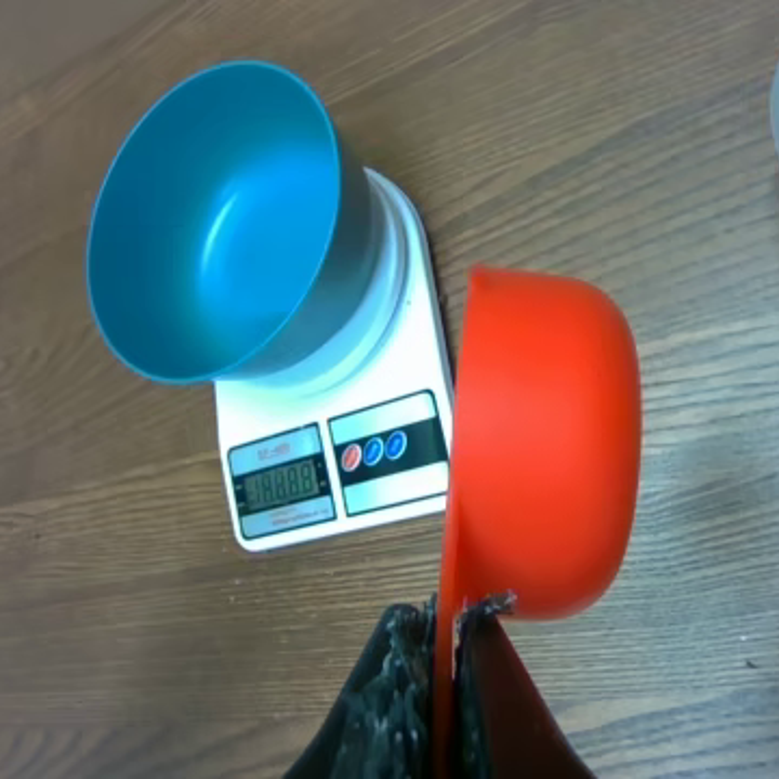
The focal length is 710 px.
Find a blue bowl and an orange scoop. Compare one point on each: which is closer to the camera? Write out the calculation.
Blue bowl: pixel (230, 234), depth: about 42.0 cm
Orange scoop: pixel (546, 399), depth: about 10.1 cm
Comparison: 10.1 < 42.0
Answer: orange scoop
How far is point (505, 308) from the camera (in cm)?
10.9
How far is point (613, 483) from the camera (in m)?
0.102
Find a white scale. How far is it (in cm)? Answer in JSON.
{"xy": [336, 425], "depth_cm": 38.9}
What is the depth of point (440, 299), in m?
0.401
